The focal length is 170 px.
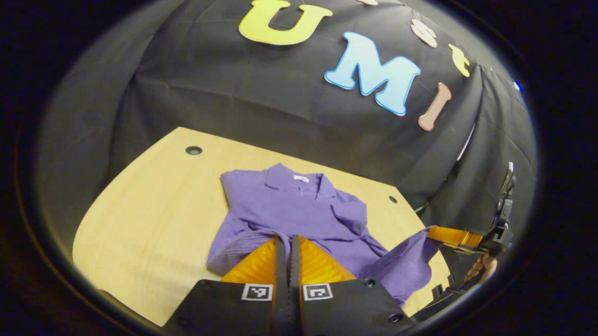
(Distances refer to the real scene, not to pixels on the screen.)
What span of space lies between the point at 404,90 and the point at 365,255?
743mm

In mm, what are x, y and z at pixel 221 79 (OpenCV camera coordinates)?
(-298, -402, 526)

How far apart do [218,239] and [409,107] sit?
0.883 m

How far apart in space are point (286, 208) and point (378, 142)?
1.880 ft

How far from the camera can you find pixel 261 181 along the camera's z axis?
44.7cm

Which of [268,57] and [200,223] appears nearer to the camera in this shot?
[200,223]

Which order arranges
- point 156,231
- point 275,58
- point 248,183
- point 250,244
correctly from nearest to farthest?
point 250,244, point 156,231, point 248,183, point 275,58

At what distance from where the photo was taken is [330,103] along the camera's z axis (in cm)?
60.3

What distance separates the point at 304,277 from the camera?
80mm

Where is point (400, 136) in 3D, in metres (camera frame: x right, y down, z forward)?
(0.495, -0.172, 0.693)

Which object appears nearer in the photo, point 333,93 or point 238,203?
point 238,203

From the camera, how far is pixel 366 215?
1.364 feet

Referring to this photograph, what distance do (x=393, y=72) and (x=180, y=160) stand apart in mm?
889

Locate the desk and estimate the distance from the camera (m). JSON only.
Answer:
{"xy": [151, 211], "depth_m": 0.234}

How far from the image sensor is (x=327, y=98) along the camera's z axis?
0.592 m

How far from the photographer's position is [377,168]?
79.2 centimetres

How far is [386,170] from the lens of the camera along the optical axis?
0.803m

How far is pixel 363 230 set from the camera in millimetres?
375
